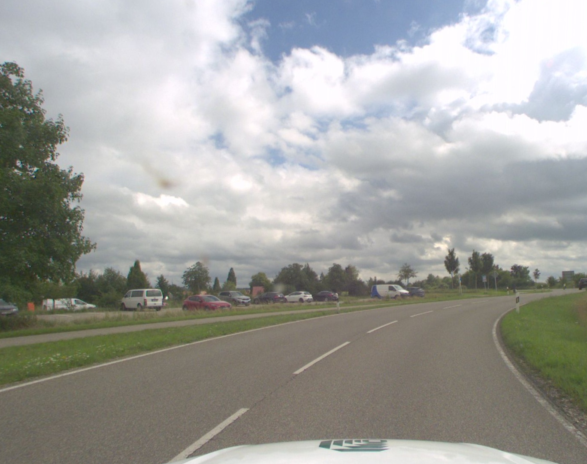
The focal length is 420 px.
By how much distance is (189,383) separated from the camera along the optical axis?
250 inches

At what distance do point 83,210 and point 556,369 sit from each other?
51.9ft

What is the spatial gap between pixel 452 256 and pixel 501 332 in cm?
6305

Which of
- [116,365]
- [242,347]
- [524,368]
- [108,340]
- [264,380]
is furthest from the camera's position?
[108,340]

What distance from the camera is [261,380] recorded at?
653 centimetres

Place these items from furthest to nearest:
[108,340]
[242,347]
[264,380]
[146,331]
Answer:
[146,331]
[108,340]
[242,347]
[264,380]

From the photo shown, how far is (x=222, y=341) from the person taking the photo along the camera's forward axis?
1089cm

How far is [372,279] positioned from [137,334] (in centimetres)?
6095

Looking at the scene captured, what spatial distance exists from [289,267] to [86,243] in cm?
4142

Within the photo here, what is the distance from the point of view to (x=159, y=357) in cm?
872

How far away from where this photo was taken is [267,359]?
325 inches

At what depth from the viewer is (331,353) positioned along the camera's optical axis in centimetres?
888

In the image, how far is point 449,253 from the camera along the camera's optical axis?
71.5 metres

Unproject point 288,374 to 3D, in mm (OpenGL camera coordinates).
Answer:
(-44, -2366, -6857)

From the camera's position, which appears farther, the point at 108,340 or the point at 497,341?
the point at 108,340

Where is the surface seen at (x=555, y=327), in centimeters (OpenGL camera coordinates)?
(855, -302, -1228)

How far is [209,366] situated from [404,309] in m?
16.6

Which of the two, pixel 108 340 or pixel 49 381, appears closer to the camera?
pixel 49 381

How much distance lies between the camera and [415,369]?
6.94m

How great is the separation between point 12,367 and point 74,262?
9.84m

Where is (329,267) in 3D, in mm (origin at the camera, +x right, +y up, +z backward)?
(5623, -5267, -60900)

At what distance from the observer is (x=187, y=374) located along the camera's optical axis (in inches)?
279

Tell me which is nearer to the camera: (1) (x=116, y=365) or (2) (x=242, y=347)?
(1) (x=116, y=365)
